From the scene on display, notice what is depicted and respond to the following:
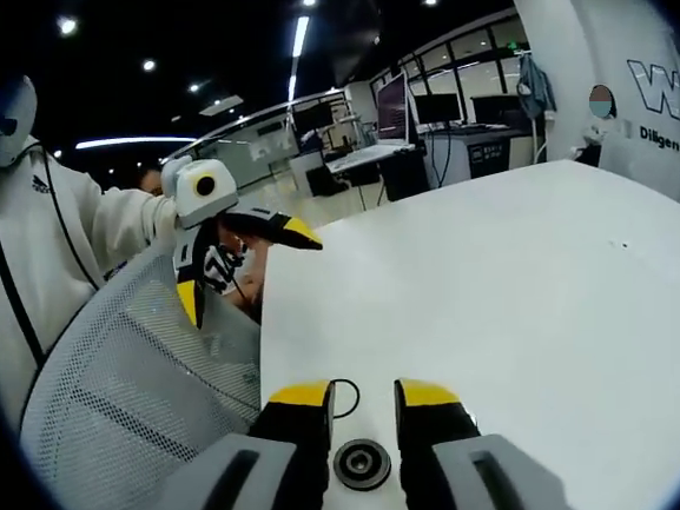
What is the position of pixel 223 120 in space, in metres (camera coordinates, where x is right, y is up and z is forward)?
(-2.690, 3.067, 4.668)

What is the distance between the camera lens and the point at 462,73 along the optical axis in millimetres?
2913

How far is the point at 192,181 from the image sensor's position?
0.227 meters

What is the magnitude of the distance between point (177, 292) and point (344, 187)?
3887 mm

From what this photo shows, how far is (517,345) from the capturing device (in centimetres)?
18.8

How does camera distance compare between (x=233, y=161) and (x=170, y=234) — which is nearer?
(x=170, y=234)

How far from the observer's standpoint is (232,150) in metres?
4.905

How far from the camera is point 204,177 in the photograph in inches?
9.24

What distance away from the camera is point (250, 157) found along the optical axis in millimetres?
4994

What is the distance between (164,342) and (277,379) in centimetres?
13.1

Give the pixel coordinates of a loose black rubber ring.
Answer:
(341, 396)

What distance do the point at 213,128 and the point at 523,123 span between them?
19.074 ft

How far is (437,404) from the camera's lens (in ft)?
0.245

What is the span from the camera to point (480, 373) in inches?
7.16

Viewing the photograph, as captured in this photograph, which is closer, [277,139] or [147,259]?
[147,259]

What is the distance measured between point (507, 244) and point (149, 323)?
0.487 metres

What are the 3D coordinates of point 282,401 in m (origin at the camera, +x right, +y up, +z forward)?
(-0.023, -0.055, 0.082)

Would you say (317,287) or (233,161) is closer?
(317,287)
